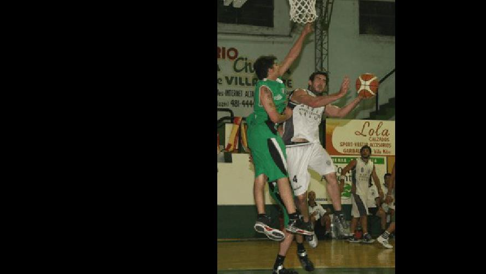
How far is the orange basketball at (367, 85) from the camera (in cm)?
642.2
